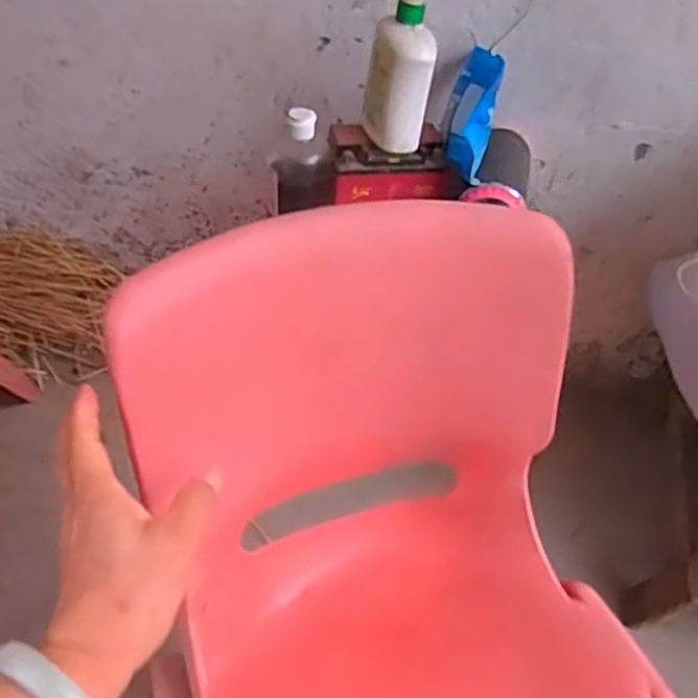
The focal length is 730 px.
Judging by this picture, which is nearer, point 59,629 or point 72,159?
point 59,629

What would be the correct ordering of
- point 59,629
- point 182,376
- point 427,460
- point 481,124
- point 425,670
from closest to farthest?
1. point 59,629
2. point 182,376
3. point 425,670
4. point 427,460
5. point 481,124

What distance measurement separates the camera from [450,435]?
1.884 feet

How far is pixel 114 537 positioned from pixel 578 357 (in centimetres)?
89.9

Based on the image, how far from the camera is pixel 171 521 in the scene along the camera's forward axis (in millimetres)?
389

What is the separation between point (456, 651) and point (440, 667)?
0.053 feet

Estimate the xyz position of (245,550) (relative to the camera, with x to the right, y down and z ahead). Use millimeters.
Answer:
(-79, 153, 557)

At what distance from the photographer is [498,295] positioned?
0.51 metres

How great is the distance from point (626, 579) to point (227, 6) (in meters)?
0.87

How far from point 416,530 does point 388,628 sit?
0.08m

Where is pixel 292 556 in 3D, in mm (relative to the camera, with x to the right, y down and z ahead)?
(-44, 160, 564)

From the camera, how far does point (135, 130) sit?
1069mm

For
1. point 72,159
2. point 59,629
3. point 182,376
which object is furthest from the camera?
point 72,159

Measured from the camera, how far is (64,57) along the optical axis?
3.336 ft

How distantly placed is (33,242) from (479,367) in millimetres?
896

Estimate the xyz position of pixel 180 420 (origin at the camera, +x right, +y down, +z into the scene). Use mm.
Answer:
(-109, 46, 472)

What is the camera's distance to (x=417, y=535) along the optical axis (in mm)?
579

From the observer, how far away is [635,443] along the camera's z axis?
1028 millimetres

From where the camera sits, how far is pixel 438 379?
0.55m

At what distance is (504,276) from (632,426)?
0.65 m

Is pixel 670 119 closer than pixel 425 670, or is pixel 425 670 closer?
pixel 425 670

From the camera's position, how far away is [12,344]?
108.2 cm

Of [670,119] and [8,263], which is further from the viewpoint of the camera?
[8,263]
